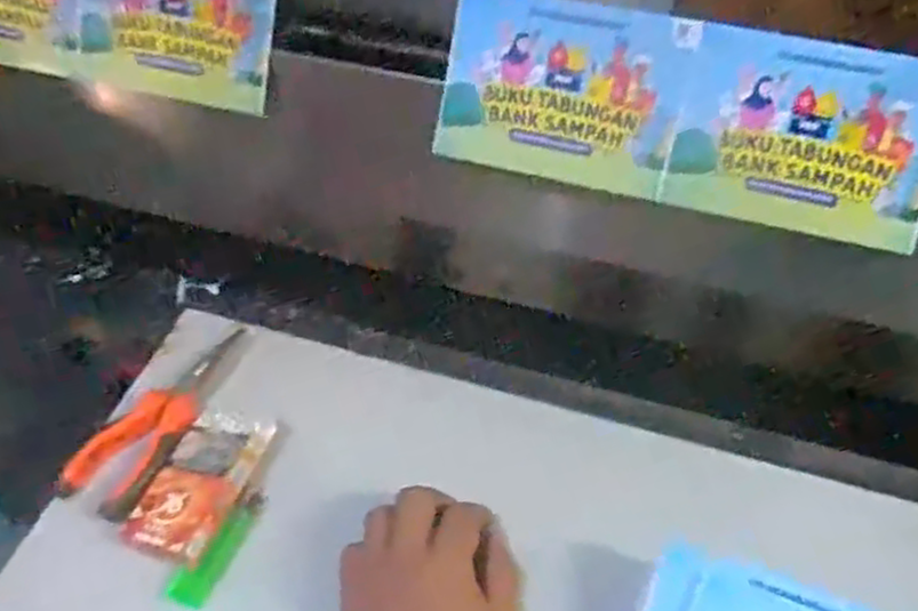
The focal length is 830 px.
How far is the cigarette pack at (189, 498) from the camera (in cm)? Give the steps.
Edges: (247, 421), (152, 554)
Physical size across the line of sight ~ 10.1 cm
Size in the image = sqrt((247 - 152)**2 + (554 - 421)**2) = 163 px
Distance from the camera = focal length * physical size / size in the image = 830 * 10.1 / 163 = 51.4 cm
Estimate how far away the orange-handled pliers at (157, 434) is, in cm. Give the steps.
Edges: (242, 326), (106, 518)
Physical size across the line of sight ~ 15.7 cm
Size in the image = sqrt((242 - 106)**2 + (518 - 326)**2) = 235 px
Distance from the camera = focal length * physical size / size in the image = 830 * 15.7 / 235 = 55.5 cm
